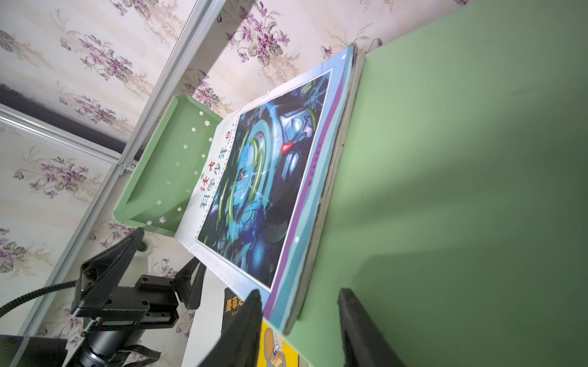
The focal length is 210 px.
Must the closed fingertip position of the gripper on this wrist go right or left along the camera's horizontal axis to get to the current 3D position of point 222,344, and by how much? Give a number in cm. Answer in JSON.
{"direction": "left", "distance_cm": 2.2}

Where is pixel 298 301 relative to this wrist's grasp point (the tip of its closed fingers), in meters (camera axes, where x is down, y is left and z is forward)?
(0.010, -0.001, 0.017)

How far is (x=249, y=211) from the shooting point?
180 mm

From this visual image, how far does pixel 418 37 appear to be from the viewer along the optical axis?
13.1 centimetres

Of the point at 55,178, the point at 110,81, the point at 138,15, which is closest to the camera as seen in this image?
the point at 138,15

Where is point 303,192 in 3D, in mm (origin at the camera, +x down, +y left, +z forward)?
(7, -4, 139)

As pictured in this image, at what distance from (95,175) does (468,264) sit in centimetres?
95.5

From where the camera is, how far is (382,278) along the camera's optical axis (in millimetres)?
92

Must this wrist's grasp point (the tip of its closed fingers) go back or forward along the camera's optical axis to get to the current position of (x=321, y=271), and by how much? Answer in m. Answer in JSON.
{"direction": "forward", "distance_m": 0.020}

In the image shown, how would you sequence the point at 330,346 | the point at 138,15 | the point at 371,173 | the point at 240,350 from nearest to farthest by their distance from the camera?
1. the point at 240,350
2. the point at 330,346
3. the point at 371,173
4. the point at 138,15

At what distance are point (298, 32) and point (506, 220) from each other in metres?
0.421

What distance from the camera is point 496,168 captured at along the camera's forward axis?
0.079 meters

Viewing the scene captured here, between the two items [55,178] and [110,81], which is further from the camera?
[55,178]

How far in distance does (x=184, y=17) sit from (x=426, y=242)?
51.5cm

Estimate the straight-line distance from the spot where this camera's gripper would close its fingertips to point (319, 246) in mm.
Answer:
34

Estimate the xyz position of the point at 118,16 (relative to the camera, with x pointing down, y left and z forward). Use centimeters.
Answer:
(-30.4, 35.0, 40.2)

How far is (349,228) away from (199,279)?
0.287 metres

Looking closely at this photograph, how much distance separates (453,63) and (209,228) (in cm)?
24.1

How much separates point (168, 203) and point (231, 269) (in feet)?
0.710

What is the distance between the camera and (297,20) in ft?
1.210

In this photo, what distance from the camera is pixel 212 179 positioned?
0.282 meters

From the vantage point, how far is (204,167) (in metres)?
0.327

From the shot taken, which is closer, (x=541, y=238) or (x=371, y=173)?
(x=541, y=238)

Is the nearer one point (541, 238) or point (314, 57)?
point (541, 238)

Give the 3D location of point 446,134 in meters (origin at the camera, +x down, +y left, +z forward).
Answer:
(-0.021, -0.070, 0.097)

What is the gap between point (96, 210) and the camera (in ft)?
2.133

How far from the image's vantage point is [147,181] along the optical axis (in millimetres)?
298
